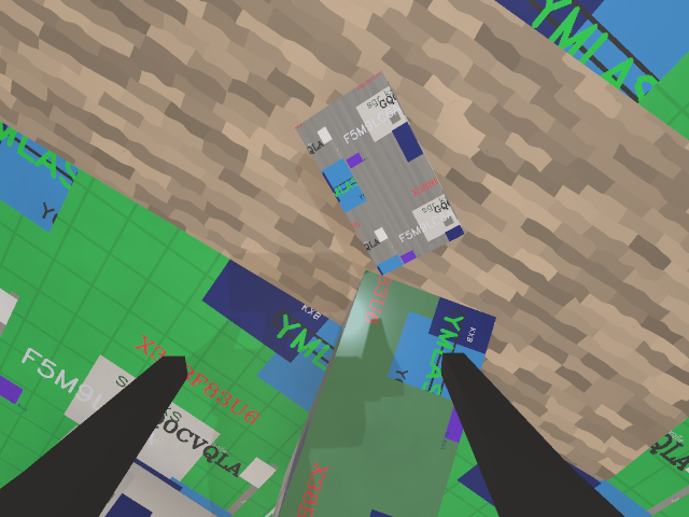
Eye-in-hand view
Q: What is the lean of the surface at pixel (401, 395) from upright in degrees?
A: About 63 degrees
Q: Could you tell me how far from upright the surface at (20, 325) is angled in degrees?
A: About 90 degrees
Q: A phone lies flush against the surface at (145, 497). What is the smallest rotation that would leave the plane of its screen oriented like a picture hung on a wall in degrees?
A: About 0 degrees
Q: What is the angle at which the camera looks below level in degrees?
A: About 71 degrees
